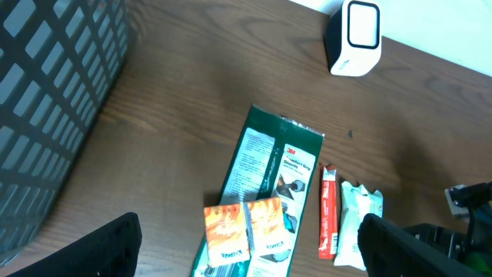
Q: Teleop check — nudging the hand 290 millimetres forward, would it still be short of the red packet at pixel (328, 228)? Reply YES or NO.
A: NO
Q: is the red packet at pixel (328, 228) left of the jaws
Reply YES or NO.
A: NO
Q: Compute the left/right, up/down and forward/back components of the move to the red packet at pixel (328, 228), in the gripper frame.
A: right: 129 millimetres, down: 232 millimetres and forward: 226 millimetres
